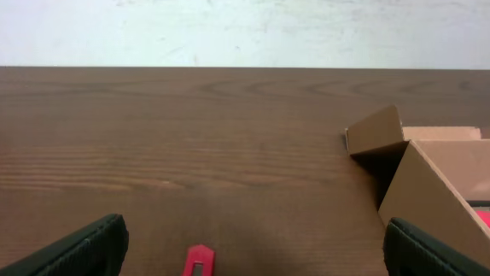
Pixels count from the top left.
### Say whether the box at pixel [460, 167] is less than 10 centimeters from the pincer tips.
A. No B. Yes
A

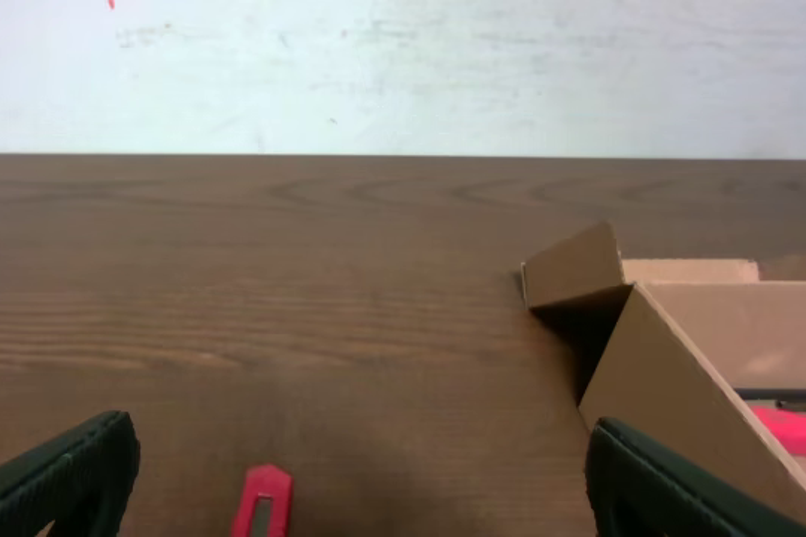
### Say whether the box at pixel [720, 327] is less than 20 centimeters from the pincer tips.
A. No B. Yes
A

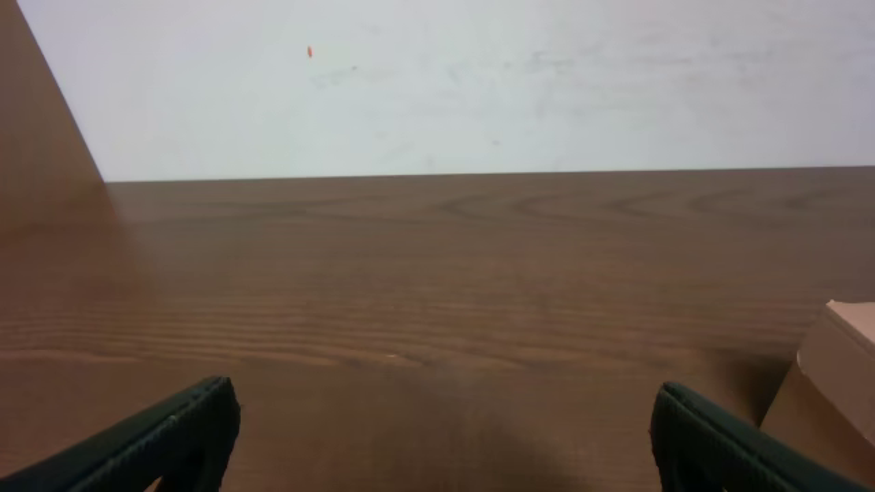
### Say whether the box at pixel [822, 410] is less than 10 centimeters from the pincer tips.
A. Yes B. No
B

